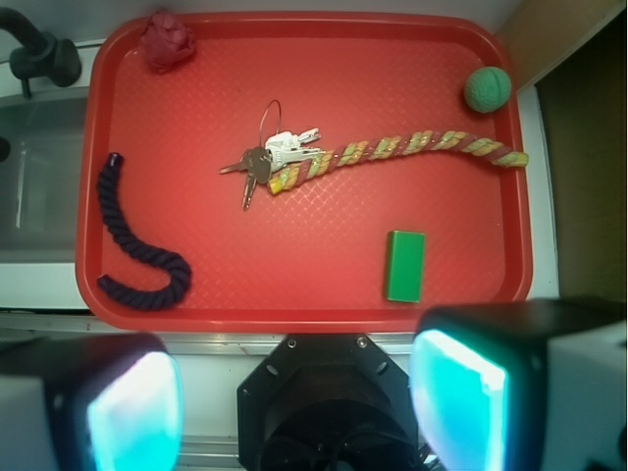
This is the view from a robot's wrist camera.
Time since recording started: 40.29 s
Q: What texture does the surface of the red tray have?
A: The tray has a fine, raised, bumpy texture.
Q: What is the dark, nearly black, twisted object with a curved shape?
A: It is a short piece of dark rope.
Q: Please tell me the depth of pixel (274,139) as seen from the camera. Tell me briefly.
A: 28.2 cm from the camera.
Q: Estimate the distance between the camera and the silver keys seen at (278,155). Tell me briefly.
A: 28.0 cm, roughly.
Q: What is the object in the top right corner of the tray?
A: A green ball
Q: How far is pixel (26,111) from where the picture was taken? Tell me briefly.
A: Maybe 30.0 cm.
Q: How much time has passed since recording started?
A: 40.29 s have passed since recording started.
